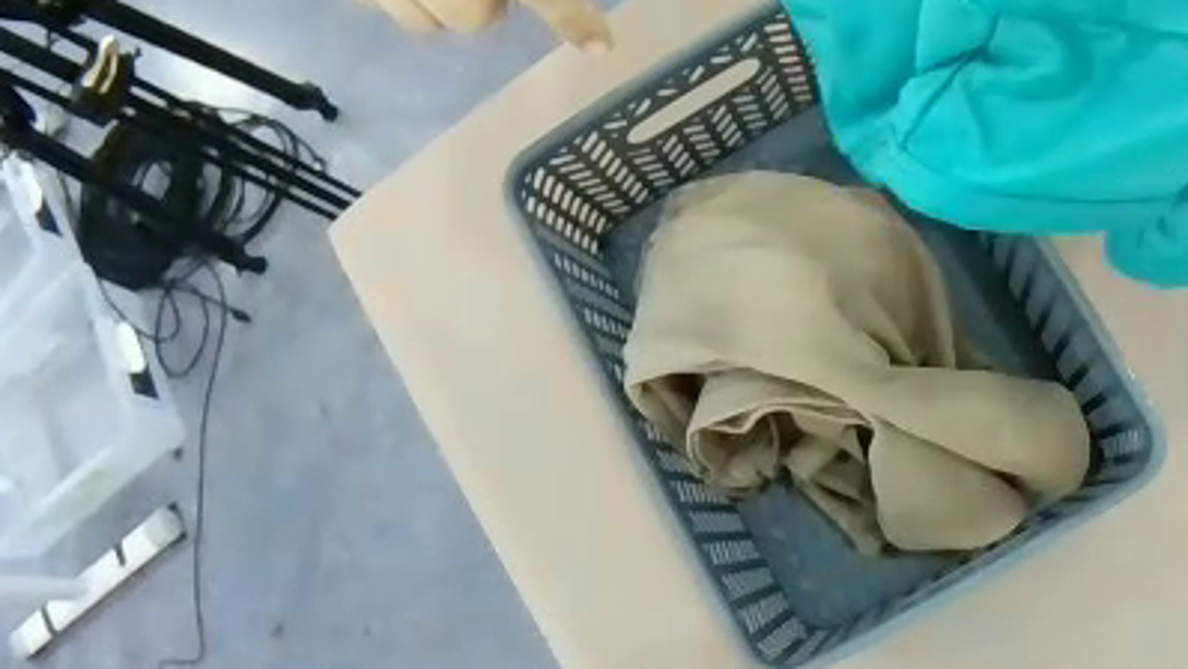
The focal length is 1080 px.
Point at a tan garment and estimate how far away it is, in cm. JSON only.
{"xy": [792, 338], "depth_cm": 45.5}
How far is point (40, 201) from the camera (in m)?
1.807
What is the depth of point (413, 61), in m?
1.738
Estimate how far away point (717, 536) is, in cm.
55.5
